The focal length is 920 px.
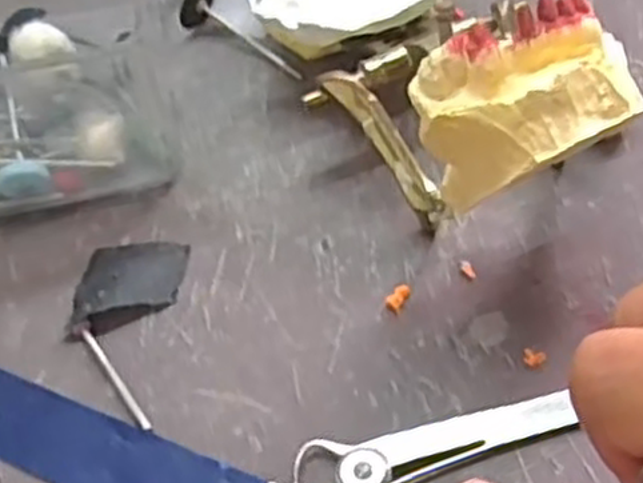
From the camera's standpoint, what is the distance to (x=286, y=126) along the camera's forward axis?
0.305 metres

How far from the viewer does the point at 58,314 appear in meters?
0.275

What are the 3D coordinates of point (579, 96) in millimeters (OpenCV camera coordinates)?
(58, -33, 201)

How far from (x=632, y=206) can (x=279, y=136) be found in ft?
0.374

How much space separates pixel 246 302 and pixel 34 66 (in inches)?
4.09

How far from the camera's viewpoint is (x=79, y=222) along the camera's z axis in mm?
292

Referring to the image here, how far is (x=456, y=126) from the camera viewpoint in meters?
0.212

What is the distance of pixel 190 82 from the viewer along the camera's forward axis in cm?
31.9

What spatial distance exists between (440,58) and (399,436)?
0.312 feet

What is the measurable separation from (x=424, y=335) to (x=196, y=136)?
102 millimetres

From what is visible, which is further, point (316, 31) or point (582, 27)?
point (316, 31)

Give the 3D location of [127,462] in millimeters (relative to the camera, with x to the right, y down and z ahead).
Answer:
(-48, 56, 244)

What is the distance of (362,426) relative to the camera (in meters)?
0.241

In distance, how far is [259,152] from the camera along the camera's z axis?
30.0cm

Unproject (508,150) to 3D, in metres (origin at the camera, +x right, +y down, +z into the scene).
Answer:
(0.043, -0.021, 0.208)

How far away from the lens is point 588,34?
0.693 ft

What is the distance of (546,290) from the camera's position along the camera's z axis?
25.8 cm

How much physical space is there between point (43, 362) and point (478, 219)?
0.127 m
